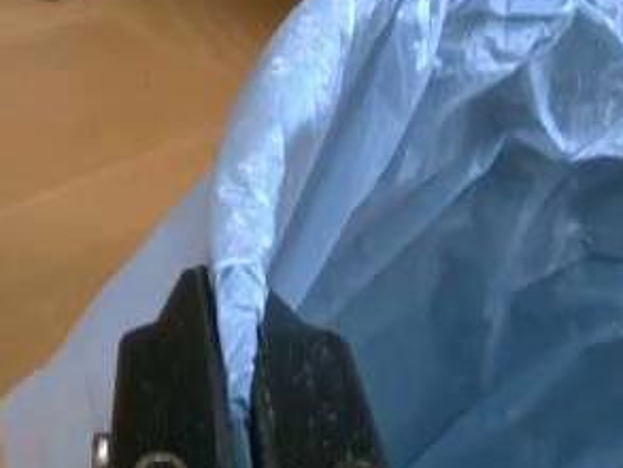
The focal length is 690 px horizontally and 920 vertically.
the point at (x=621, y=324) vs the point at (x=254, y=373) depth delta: 11 cm
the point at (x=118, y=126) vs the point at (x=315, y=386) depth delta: 46 cm
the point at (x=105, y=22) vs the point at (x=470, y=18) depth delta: 46 cm
